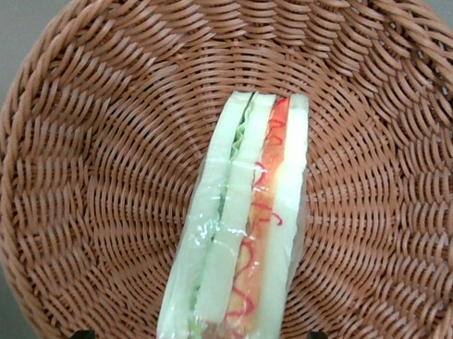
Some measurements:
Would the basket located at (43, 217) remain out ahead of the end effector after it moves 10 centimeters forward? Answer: no
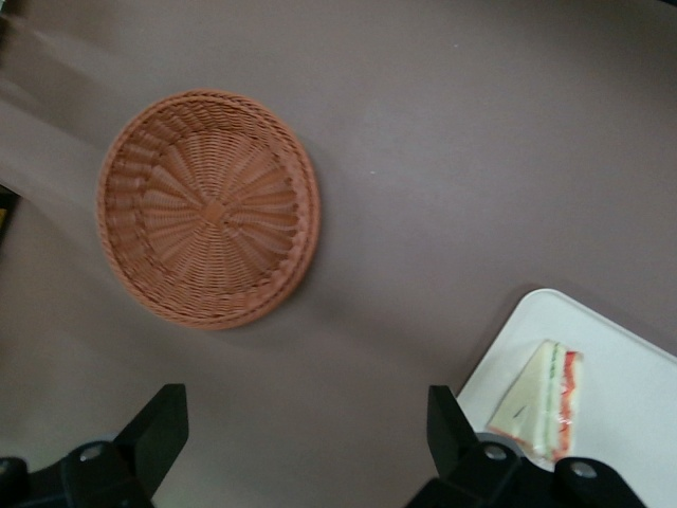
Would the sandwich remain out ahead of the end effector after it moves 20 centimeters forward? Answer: yes
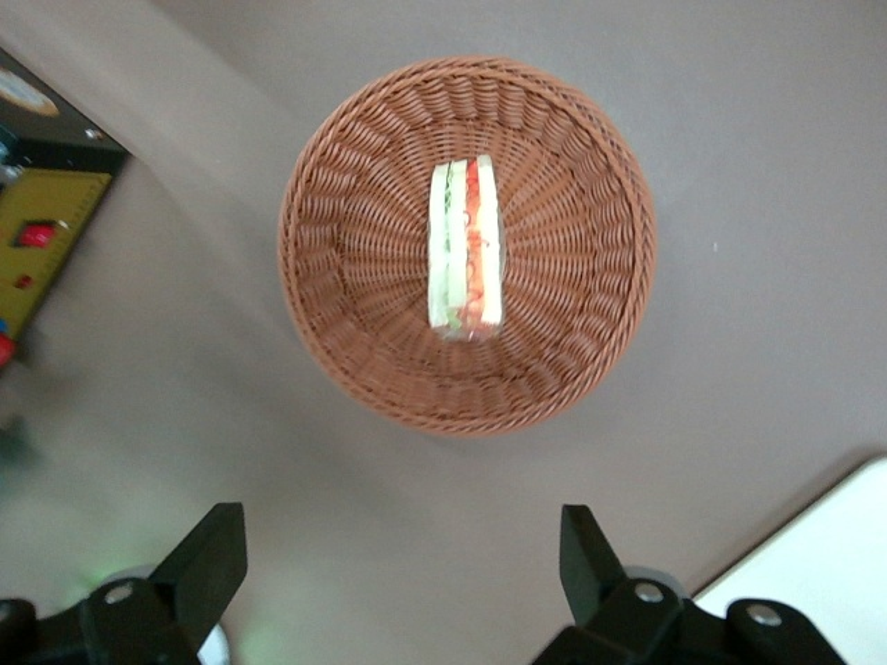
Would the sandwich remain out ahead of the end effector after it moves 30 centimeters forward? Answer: no
